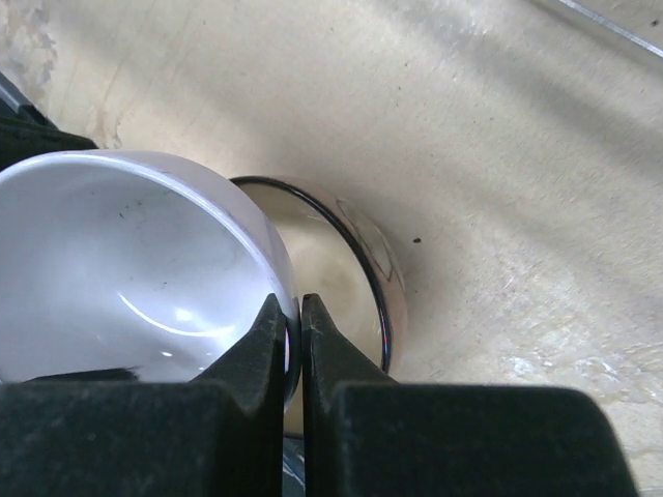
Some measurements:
* **distance camera to pixel (290, 164):** 10.3 inches
* **camera depth of pixel (278, 148):** 10.4 inches
* **more distant of pixel (448, 116) / pixel (90, 298):** Pixel (448, 116)
* **straight-line distance pixel (411, 324) to pixel (90, 298):** 6.2 inches
* **spatial distance pixel (167, 93) to pixel (290, 164):** 4.4 inches
* **camera-to-pixel (411, 324) distance:** 9.7 inches
* **closer: pixel (554, 144) or pixel (167, 93):** Pixel (554, 144)
* **est. distance pixel (554, 144) to pixel (278, 148):** 5.7 inches
